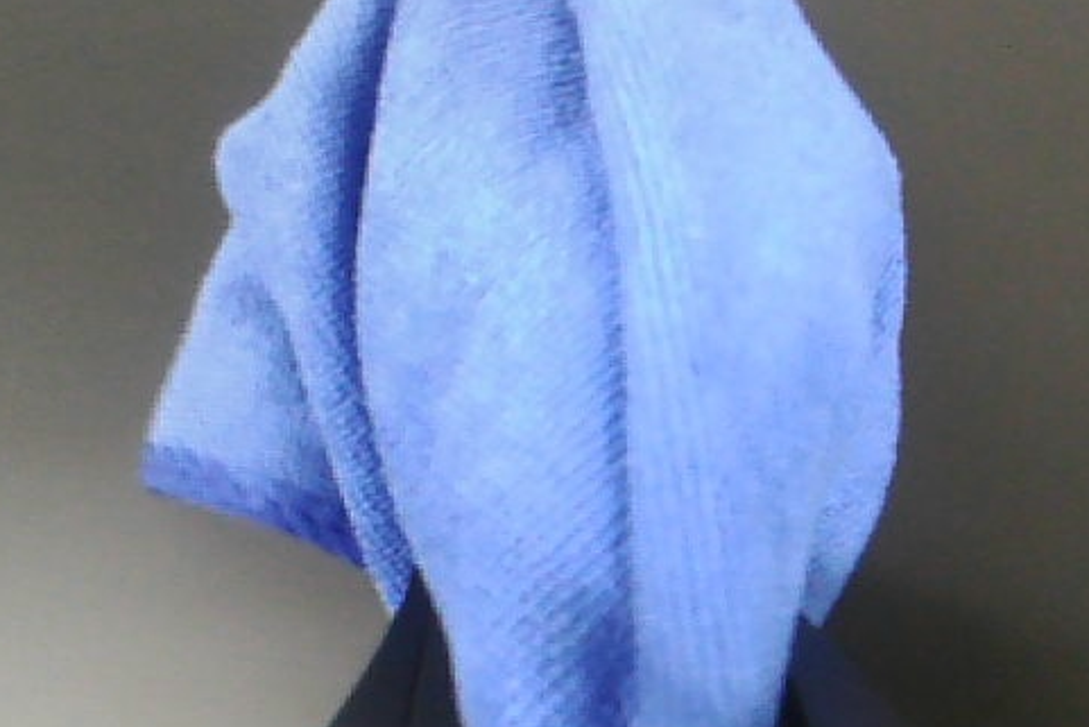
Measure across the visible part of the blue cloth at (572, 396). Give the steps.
Real size ≈ 8.8 cm
Edges: (196, 307), (888, 472)
Apparent size = √((888 − 196)² + (472 − 307)²) = 711 px
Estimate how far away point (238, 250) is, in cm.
13.1
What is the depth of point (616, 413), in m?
0.093
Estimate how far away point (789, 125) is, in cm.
11.4
